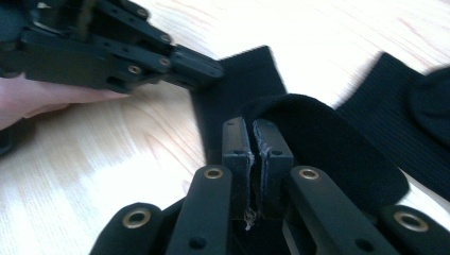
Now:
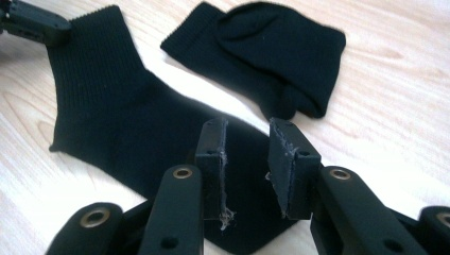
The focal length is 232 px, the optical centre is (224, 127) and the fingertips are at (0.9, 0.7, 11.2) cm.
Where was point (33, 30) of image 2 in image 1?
[190, 79]
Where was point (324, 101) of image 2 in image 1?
out of view
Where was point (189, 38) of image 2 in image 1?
[368, 103]
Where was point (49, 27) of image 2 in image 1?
[205, 75]
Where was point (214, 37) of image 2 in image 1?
[407, 109]
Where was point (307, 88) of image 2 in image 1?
out of view
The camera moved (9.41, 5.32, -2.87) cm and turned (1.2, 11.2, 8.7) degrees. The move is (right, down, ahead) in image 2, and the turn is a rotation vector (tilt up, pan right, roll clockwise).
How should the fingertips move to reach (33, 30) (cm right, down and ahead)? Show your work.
Match in image 1: (190, 79)
Lens distortion: small
Without the rotation = (190, 79) rotated by (-1.2, -11.2, -8.7) degrees = (135, 91)
Disparity in x = 135 - 33 = 102 px
Pixels from centre = 135 - 224 = -89 px
Depth = (focal length * move right - pixels from centre * move ahead) / disparity = (232 * 9.41 - (-89) * (-2.87)) / 102 = (2183.12 - 255.43) / 102 = 1927.69 / 102 = 18.9 cm
Right of the camera: about -15.8 cm
Down from the camera: about -8.0 cm
Offset = (right, down, depth) - fingertips = (-15.8, -8.0, 18.9) - (0.9, 0.7, 11.2) = (-16.7, -8.7, 7.7) cm
Between the fingers? no
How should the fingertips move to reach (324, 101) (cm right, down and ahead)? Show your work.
Match in image 1: out of view, so can't triangulate
Depth by eye: about 16.6 cm
Right of the camera = (x - centre x) * depth / focal length = (324 - 224) * 16.6 / 232 = 7.2 cm
Down from the camera = (y - centre y) * depth / focal length = (101 - 127) * 16.6 / 232 = -1.9 cm
Offset = (right, down, depth) - fingertips = (7.2, -1.9, 16.6) - (0.9, 0.7, 11.2) = (6.3, -2.6, 5.4) cm
Between the fingers? no
